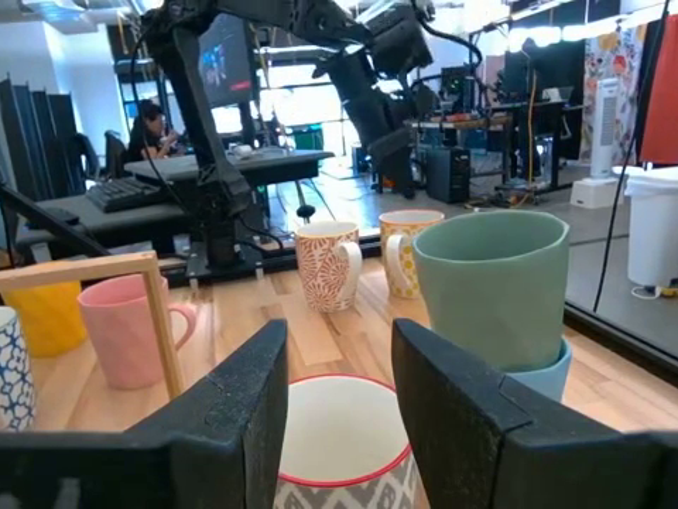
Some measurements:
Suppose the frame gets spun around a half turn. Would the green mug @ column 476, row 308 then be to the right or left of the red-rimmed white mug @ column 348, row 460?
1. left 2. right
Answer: 1.
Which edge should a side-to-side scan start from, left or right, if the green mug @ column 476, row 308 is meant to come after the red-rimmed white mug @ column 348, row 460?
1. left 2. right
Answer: 1.
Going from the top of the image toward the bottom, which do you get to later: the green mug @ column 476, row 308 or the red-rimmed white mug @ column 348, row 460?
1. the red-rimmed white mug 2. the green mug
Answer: 1.
